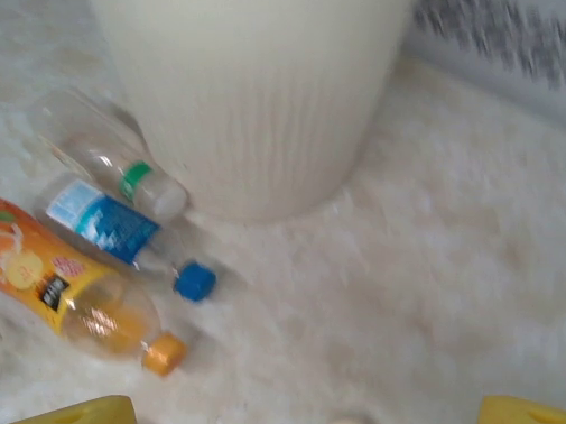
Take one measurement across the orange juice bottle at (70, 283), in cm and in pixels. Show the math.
Actual size: about 5.5 cm
Endpoints: (46, 322), (88, 257)
Size in the image = sqrt((88 - 46)^2 + (322 - 257)^2) = 77 px
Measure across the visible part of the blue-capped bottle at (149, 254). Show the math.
Actual size: about 16.3 cm
Endpoints: (43, 192), (211, 290)
Size in the image = sqrt((211 - 43)^2 + (290 - 192)^2) = 194 px
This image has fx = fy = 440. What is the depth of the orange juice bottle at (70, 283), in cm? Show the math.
Depth = focal length * actual size / size in the image = 440 * 5.5 / 77 = 31.4 cm
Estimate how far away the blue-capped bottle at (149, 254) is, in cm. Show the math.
Depth = focal length * actual size / size in the image = 440 * 16.3 / 194 = 37.0 cm
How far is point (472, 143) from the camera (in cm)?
51.8
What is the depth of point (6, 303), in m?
0.37
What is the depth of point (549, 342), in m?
0.40
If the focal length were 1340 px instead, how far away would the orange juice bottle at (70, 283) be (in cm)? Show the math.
Depth = focal length * actual size / size in the image = 1340 * 5.5 / 77 = 95.7 cm
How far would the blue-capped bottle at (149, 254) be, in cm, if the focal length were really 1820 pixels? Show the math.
Depth = focal length * actual size / size in the image = 1820 * 16.3 / 194 = 152.9 cm
